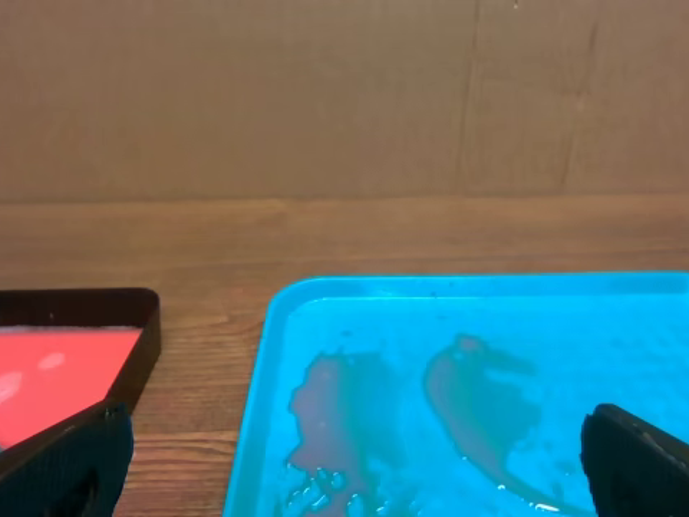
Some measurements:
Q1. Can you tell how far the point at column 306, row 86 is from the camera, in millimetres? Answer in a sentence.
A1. The estimated depth of the point at column 306, row 86 from the camera is 553 mm.

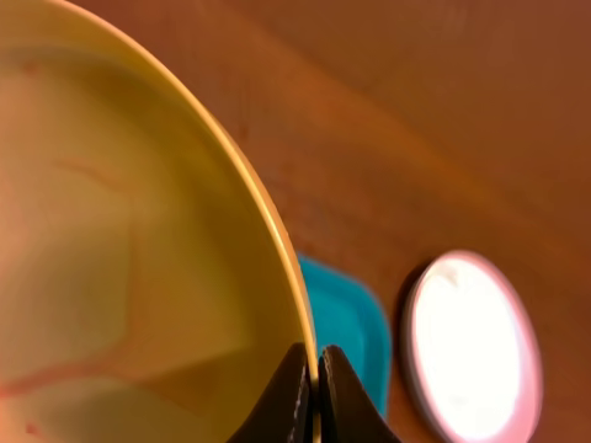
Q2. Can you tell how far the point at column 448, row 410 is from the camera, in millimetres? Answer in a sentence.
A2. The estimated depth of the point at column 448, row 410 from the camera is 344 mm.

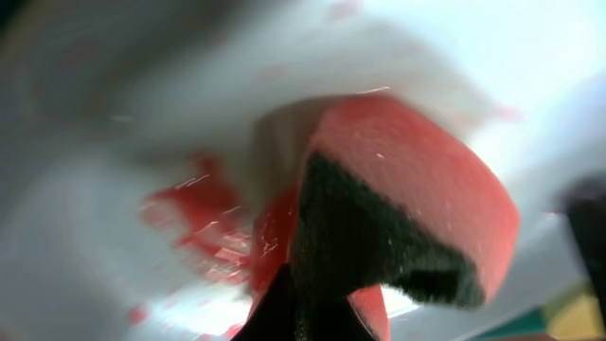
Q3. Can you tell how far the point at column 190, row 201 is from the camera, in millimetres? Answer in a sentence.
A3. The estimated depth of the point at column 190, row 201 from the camera is 79 mm.

